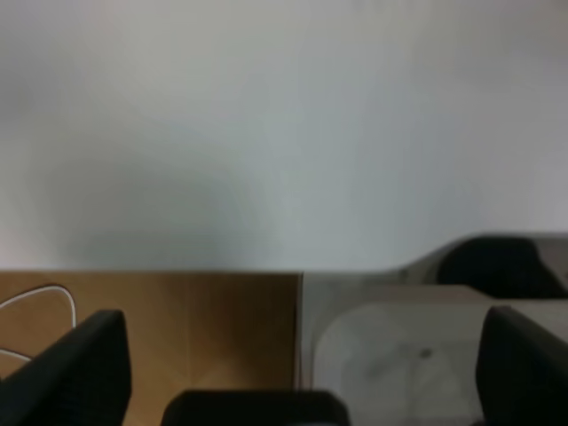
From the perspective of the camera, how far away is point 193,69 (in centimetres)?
27.1

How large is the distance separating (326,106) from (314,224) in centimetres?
6.4

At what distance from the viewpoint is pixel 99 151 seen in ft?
0.93

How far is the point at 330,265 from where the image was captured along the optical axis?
0.991ft

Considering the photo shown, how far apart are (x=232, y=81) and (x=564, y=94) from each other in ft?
0.54

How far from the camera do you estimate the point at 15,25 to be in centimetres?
26.6

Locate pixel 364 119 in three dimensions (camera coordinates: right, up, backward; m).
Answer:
(0.042, 0.046, -0.276)

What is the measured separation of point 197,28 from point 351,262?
0.15 m

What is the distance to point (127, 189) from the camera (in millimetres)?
291

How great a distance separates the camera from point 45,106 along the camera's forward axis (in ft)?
0.91

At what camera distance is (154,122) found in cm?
27.9

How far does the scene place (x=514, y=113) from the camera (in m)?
0.27

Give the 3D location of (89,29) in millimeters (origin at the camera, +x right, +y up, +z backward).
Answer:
(-95, 88, -266)

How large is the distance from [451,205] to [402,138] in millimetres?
46

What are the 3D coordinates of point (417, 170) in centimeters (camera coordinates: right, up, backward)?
(7.1, 2.0, -28.4)

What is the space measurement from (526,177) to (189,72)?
182 mm

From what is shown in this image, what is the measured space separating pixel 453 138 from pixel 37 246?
0.760ft

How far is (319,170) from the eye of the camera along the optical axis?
285mm
